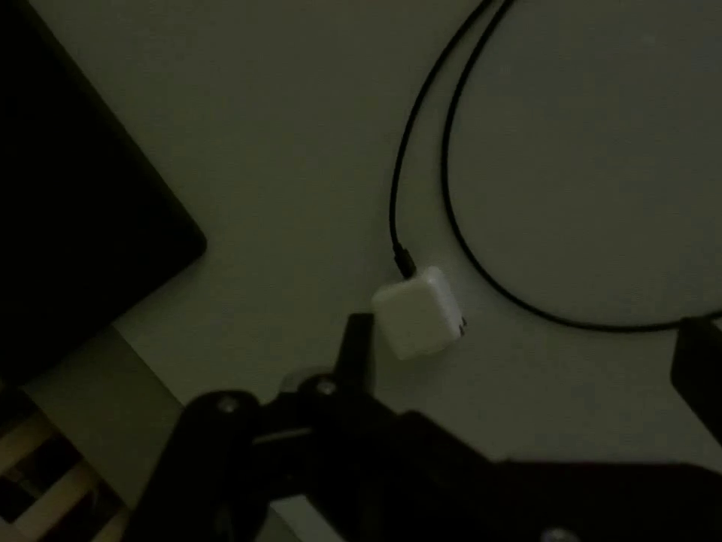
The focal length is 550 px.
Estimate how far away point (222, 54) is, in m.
0.328
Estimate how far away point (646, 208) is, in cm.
30.9
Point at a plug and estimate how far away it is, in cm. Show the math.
Pixel: (415, 315)
Opposite edges: (403, 282), (435, 352)
Span in the image = sqrt((435 - 403)**2 + (352 - 282)**2) = 77 px
True span ~ 4.5 cm
Depth = focal length * true span / span in the image = 550 * 4.5 / 77 = 32.1 cm
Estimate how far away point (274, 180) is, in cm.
34.8
